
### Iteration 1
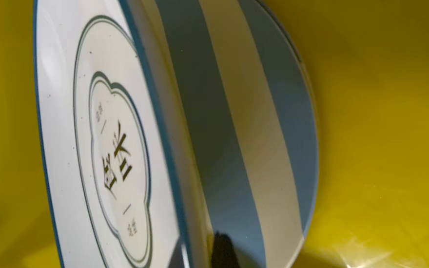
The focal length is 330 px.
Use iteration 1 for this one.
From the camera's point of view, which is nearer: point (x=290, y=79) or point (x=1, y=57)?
Point (x=290, y=79)

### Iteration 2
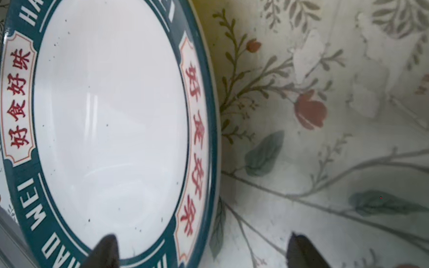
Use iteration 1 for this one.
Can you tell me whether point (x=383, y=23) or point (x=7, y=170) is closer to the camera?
Point (x=383, y=23)
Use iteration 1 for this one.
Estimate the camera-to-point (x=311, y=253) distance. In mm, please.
192 millimeters

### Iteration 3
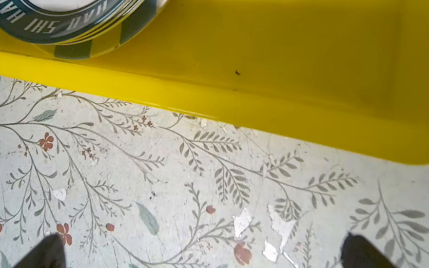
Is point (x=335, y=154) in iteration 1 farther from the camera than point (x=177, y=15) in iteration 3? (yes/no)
No

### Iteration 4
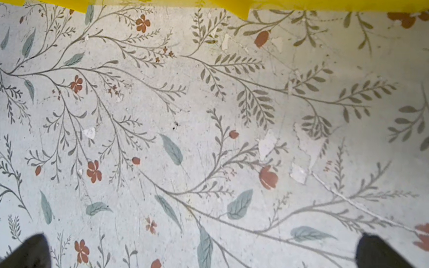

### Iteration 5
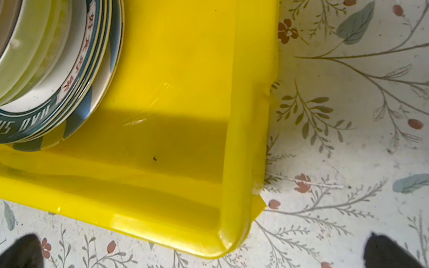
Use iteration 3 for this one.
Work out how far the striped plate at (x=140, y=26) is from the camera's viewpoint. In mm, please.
222 millimeters
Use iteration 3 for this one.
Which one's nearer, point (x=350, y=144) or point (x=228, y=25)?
Point (x=350, y=144)
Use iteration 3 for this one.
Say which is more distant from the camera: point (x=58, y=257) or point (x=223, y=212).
Point (x=223, y=212)
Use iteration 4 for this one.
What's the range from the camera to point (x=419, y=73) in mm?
163 millimeters
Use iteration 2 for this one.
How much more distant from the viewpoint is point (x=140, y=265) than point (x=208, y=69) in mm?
58 millimeters
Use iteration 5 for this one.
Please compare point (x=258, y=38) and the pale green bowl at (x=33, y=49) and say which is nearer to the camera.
Point (x=258, y=38)
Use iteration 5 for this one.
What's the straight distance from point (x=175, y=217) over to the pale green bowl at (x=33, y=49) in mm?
153 millimeters
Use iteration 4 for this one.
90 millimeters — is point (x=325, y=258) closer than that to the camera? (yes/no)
No
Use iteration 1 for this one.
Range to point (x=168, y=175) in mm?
71 millimeters
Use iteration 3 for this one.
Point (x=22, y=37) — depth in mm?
223 millimeters
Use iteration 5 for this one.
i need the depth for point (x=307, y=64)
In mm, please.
237 millimeters
